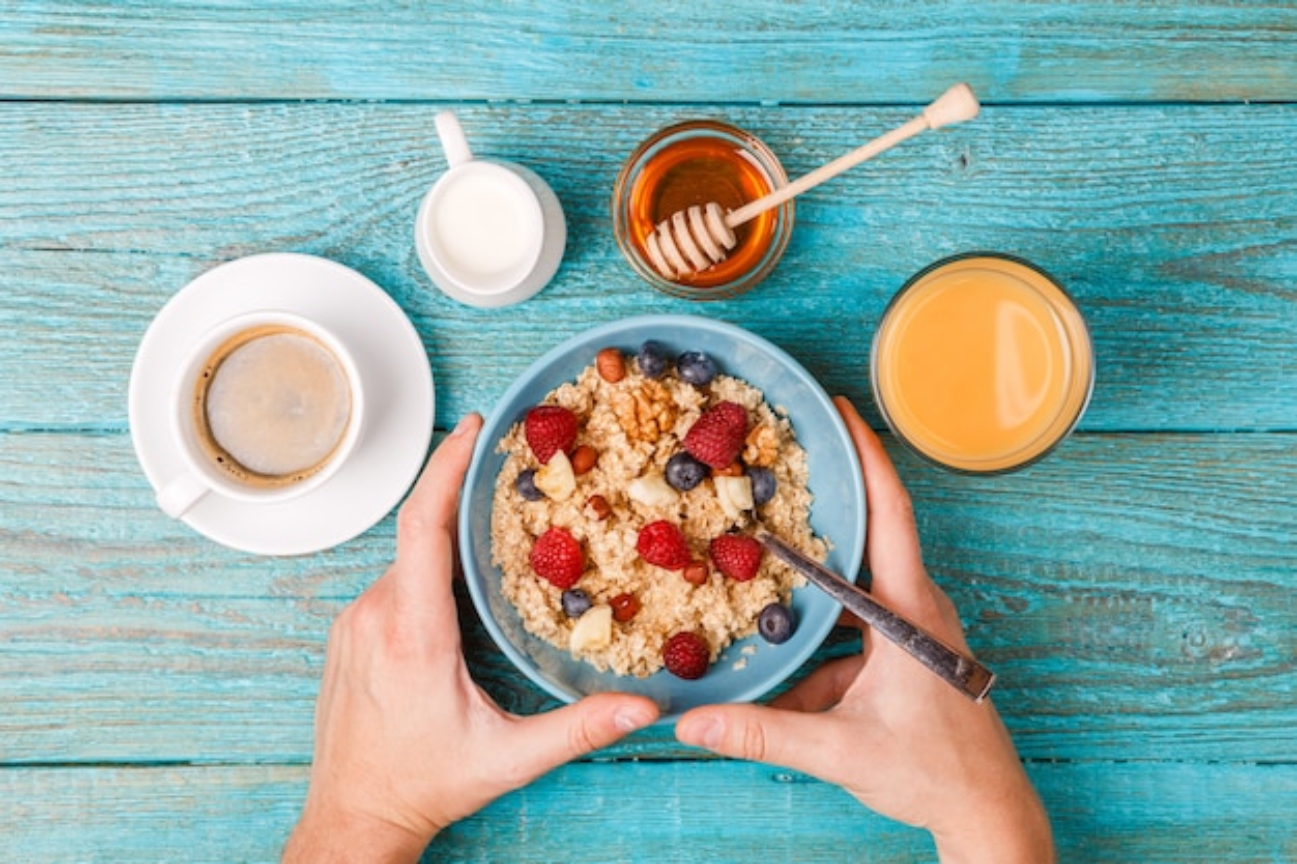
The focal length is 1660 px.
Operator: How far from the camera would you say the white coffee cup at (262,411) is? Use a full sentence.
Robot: The z-distance from the camera to the white coffee cup at (262,411) is 0.712 meters.
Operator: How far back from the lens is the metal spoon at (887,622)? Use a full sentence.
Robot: The metal spoon at (887,622) appears at a camera distance of 0.644 meters.
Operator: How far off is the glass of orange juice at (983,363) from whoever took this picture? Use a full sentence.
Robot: The glass of orange juice at (983,363) is at a depth of 0.692 meters.
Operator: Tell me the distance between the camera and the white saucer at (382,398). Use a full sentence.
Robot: The camera is separated from the white saucer at (382,398) by 0.714 meters.
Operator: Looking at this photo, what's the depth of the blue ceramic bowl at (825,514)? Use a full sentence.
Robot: In this image, the depth of the blue ceramic bowl at (825,514) is roughly 0.698 meters.
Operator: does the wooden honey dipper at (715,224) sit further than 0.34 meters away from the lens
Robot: yes
